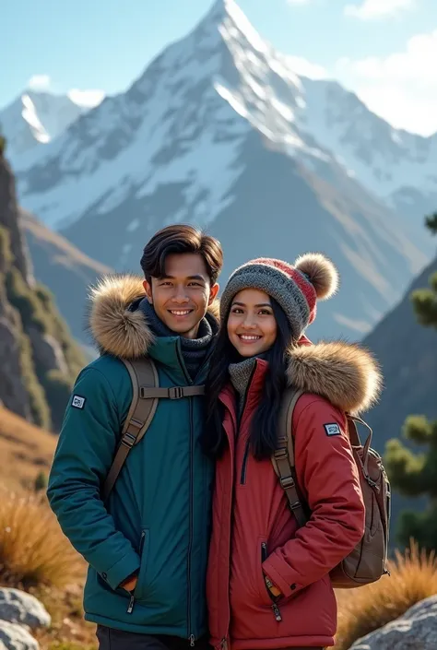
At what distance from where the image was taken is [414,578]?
5.97 metres

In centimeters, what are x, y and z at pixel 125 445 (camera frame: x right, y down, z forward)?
(-36, 47, 330)

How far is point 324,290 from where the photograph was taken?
397cm

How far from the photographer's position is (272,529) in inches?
129

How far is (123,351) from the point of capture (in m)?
3.41

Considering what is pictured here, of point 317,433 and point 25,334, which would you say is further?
point 25,334

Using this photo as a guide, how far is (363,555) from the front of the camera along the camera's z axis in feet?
11.1

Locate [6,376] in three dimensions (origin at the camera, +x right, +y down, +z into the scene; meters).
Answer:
(-9.61, 2.35, 38.69)

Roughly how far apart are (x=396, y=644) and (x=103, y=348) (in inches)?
98.3

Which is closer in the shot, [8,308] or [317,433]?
[317,433]

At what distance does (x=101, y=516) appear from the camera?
127 inches

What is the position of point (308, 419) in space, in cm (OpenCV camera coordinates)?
(34, 36, 326)

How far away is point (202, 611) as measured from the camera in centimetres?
330

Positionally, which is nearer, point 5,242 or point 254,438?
point 254,438

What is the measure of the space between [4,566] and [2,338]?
108 feet

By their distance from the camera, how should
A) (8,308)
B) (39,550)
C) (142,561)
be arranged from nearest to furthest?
(142,561), (39,550), (8,308)

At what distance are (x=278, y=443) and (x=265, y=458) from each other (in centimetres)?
8

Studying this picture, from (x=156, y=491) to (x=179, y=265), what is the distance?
37.2 inches

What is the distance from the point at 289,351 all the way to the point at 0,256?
4086cm

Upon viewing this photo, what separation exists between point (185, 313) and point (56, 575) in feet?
12.1

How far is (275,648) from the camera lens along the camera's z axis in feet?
10.5

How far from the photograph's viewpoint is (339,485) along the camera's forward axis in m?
3.19

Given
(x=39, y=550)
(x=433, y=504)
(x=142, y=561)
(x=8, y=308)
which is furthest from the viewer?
(x=8, y=308)
